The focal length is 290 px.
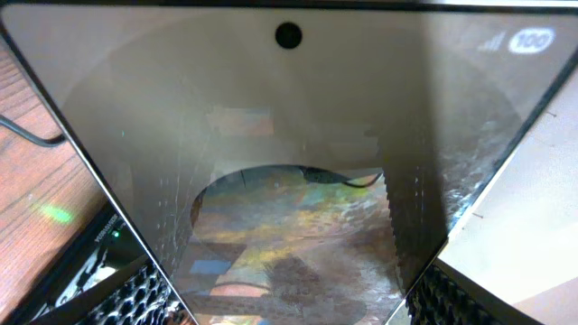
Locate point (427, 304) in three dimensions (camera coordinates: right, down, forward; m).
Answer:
(0.037, 0.039, 0.079)

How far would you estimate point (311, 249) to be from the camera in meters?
0.077

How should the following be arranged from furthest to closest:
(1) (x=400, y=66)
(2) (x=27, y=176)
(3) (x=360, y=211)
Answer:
(2) (x=27, y=176) → (3) (x=360, y=211) → (1) (x=400, y=66)

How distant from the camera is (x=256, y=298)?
9.2 centimetres

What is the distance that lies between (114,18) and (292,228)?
0.055 meters

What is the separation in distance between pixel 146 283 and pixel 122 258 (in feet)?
1.239

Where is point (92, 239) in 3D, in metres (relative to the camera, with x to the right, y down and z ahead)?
(-0.258, 0.100, 0.378)

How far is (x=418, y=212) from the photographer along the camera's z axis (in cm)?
6.7

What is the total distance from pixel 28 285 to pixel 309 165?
40.0 cm

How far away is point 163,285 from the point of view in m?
0.090

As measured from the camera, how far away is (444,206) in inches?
2.59

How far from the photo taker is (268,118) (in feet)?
0.178

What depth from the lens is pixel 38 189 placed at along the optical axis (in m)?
0.265

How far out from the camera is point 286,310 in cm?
9.6

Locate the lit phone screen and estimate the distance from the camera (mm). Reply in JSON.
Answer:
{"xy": [289, 135], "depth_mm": 56}

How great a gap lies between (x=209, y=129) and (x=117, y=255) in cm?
42.1

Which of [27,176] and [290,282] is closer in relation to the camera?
[290,282]

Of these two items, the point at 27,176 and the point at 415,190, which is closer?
the point at 415,190
